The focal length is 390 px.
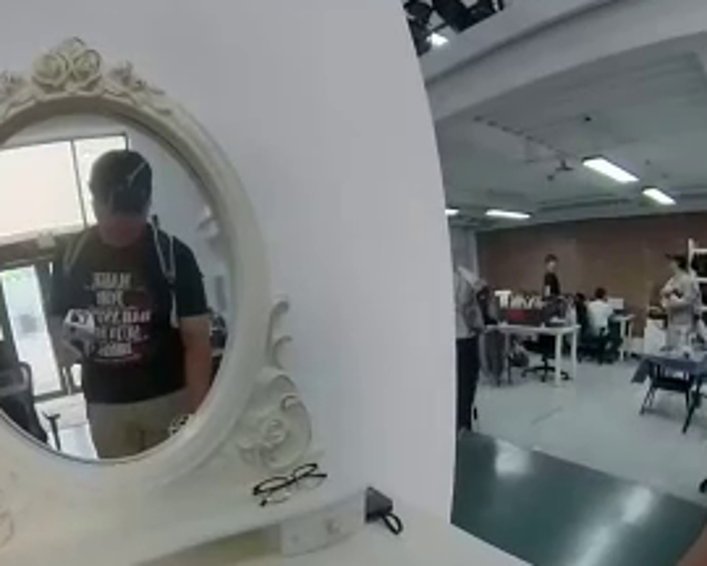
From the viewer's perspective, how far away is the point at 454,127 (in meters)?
3.652

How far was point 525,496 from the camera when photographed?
2197 millimetres

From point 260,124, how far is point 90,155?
291 mm

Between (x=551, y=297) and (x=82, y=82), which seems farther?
(x=551, y=297)

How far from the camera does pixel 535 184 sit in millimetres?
5418

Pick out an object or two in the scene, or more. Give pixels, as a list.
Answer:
- oval mirror (95, 284)

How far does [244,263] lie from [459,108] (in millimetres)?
3067

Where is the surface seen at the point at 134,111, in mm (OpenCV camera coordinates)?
(-302, -282, 555)

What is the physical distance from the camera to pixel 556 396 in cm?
476.5

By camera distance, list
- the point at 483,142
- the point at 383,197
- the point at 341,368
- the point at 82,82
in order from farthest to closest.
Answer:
1. the point at 483,142
2. the point at 383,197
3. the point at 341,368
4. the point at 82,82

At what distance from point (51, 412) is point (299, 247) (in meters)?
0.501

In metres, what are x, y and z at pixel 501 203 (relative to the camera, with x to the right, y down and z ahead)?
(2.025, -1.130, 5.909)

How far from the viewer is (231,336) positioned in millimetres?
633

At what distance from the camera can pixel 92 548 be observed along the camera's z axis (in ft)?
1.264

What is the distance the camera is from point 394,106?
3.104 ft

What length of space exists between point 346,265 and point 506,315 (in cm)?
558.2

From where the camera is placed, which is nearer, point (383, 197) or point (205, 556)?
point (205, 556)

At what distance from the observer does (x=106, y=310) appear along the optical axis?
20.45 inches
